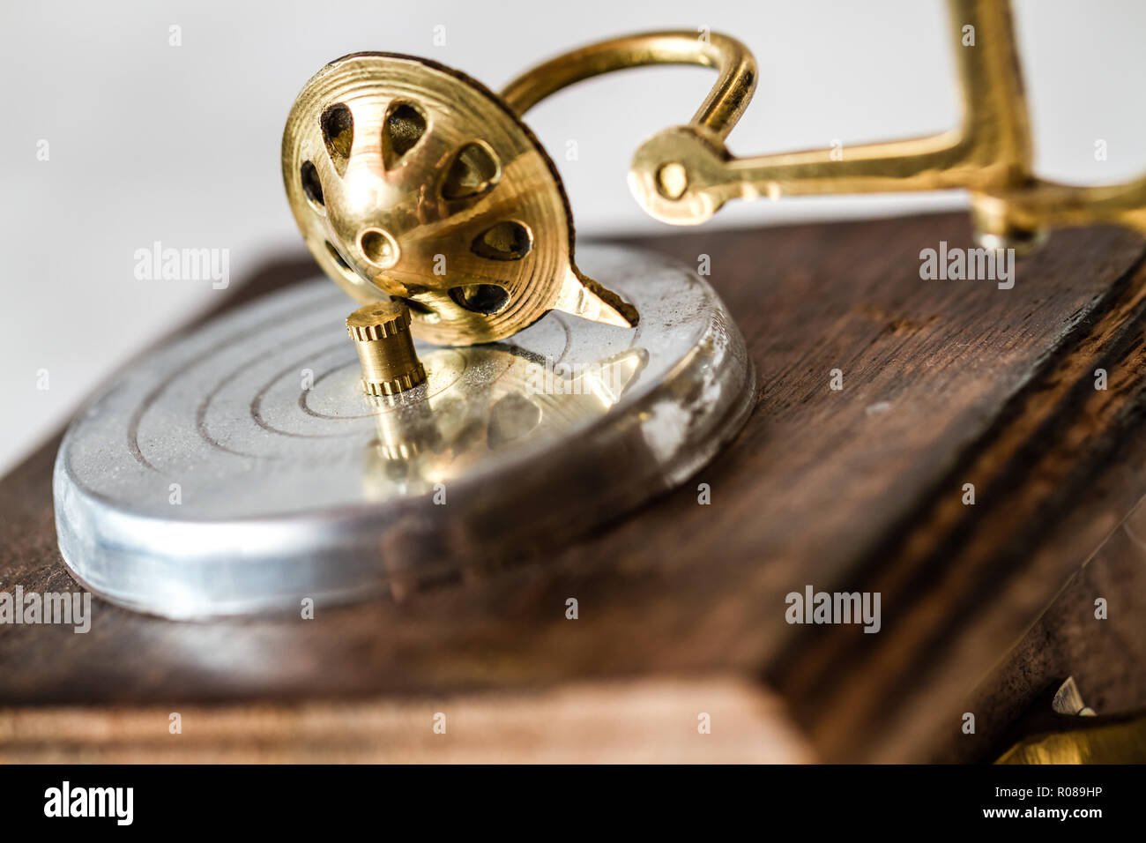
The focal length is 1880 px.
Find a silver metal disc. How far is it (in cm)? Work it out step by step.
Position in the image: (398, 470)
Edge pixels: (60, 511), (753, 373)
Span in pixels = √((753 - 60)² + (511 - 373)²) = 707 px
True span ≈ 4.0 cm
Distance from the camera = focal length × true span / span in pixels = 1880 × 4.0 / 707 = 10.6 cm
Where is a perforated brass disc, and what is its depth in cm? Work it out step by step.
Position in the image: (428, 197)
Edge pixels: (308, 83), (548, 309)
Span in pixels = √((548 - 308)² + (309 - 83)²) = 330 px
True span ≈ 1.9 cm
Distance from the camera = focal length × true span / span in pixels = 1880 × 1.9 / 330 = 10.8 cm
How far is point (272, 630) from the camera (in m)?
0.101
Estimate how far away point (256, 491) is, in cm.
10.5
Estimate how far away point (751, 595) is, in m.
0.094
